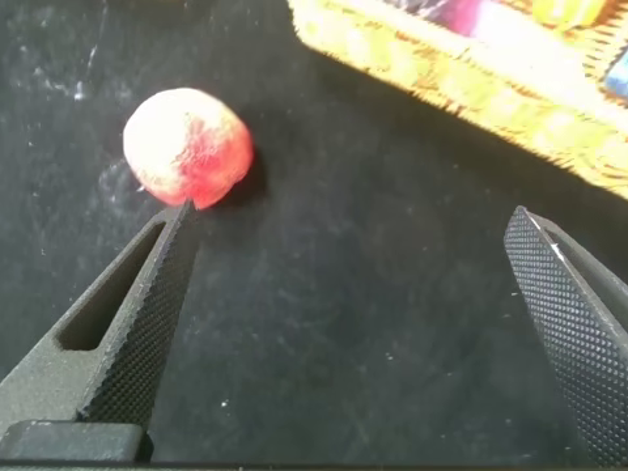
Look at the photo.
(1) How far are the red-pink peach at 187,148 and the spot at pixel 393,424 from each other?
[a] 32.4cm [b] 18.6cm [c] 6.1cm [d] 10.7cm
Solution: [b] 18.6cm
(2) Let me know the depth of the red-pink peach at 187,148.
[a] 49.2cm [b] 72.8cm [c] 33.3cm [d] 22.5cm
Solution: [d] 22.5cm
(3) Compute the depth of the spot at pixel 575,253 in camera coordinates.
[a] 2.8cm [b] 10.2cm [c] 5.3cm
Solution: [b] 10.2cm
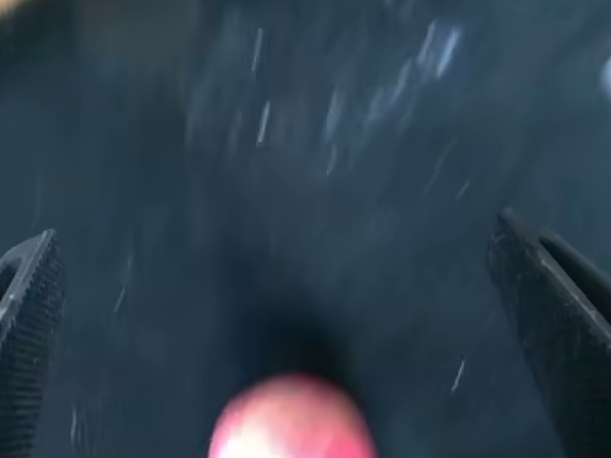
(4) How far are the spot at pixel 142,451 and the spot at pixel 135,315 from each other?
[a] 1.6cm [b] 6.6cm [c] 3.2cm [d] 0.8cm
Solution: [b] 6.6cm
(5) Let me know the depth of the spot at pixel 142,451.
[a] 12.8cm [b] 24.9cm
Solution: [b] 24.9cm
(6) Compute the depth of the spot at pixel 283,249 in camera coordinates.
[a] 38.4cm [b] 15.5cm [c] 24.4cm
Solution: [c] 24.4cm
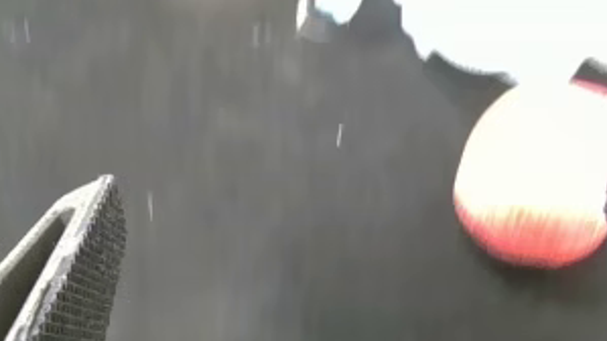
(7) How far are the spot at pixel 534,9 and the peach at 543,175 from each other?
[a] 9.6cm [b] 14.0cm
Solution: [a] 9.6cm
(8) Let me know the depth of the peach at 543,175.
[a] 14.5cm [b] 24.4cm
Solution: [b] 24.4cm
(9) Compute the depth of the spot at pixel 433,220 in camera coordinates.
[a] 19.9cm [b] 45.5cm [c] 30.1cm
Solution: [c] 30.1cm
